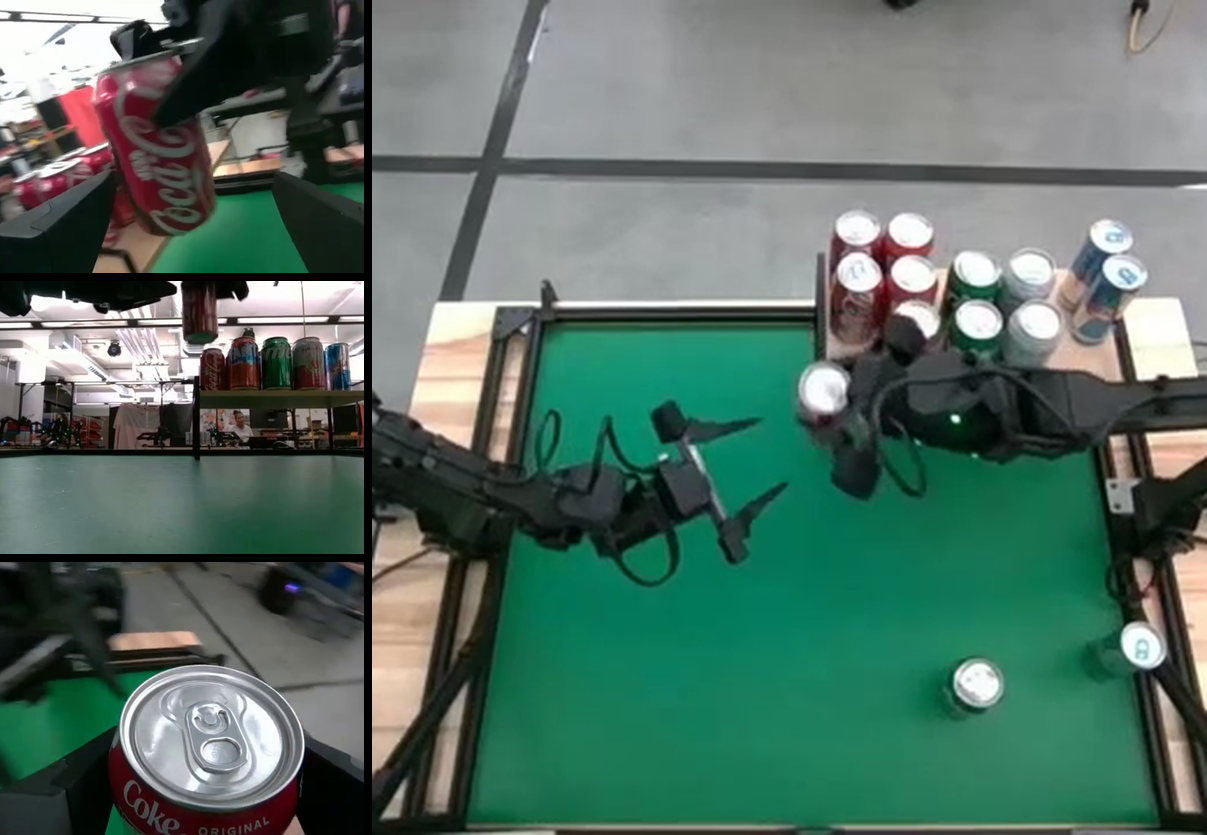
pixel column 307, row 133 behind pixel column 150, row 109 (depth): 14.8 inches
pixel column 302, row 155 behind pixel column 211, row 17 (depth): 16.6 inches
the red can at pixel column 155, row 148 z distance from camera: 5.8 inches
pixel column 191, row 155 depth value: 6.1 inches
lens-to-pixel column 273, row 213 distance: 20.1 inches
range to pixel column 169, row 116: 5.5 inches
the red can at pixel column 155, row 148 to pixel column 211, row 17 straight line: 3.3 inches
